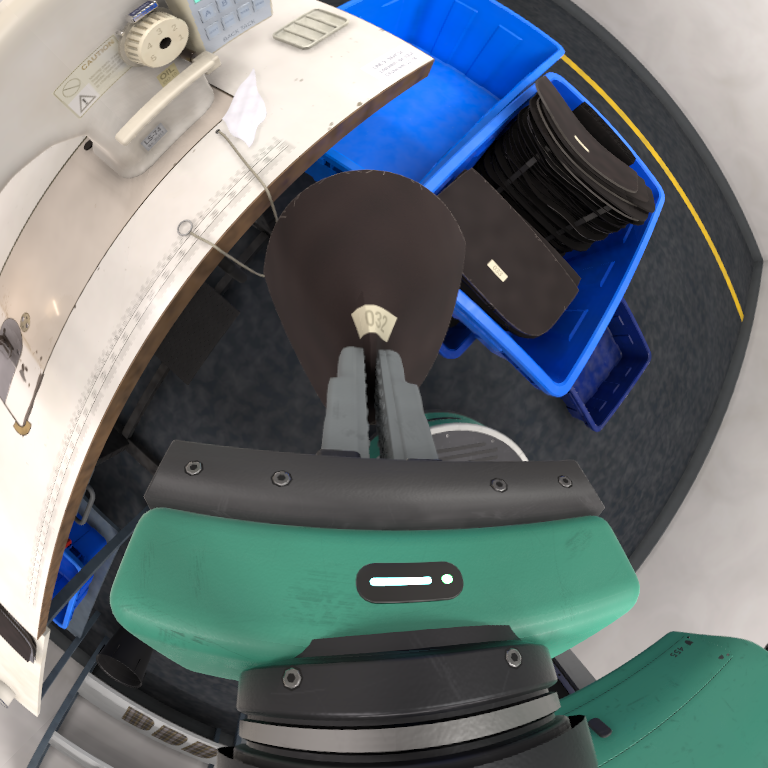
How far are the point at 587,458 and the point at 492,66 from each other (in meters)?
1.509

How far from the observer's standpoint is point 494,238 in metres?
0.488

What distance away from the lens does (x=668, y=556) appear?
119.4cm

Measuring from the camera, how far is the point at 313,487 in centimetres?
6.9

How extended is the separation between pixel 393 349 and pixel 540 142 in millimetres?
520

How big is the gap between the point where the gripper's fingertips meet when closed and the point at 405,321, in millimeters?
40

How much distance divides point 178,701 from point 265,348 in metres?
2.159

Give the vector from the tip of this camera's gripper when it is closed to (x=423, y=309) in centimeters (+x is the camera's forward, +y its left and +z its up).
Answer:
(4.2, -3.2, 3.8)

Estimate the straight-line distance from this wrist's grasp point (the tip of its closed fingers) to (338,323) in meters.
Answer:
0.031

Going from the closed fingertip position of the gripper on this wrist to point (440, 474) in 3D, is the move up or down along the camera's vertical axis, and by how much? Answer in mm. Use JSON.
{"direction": "down", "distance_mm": 30}

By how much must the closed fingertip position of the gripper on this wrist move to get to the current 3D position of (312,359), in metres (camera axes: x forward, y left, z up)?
(0.077, 0.044, 0.009)

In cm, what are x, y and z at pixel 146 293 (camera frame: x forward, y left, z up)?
(27.1, 23.5, 8.9)

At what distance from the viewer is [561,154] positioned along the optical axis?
0.424 m

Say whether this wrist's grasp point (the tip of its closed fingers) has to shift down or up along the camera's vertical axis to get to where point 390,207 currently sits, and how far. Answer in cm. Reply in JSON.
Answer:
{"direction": "up", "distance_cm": 9.3}

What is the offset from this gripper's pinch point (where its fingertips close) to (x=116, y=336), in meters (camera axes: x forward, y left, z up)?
(0.105, 0.265, 0.040)

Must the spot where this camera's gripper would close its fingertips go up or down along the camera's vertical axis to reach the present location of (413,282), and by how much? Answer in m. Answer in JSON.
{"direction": "up", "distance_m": 0.048}

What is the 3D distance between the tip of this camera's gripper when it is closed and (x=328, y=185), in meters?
0.118

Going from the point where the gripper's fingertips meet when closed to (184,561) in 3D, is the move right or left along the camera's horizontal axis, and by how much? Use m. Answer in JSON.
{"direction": "left", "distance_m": 0.028}

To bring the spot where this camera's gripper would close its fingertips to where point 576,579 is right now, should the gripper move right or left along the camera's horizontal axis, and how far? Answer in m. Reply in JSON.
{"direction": "right", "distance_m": 0.047}

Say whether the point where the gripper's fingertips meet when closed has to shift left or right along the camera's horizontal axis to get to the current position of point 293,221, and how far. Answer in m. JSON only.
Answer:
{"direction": "left", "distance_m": 0.051}
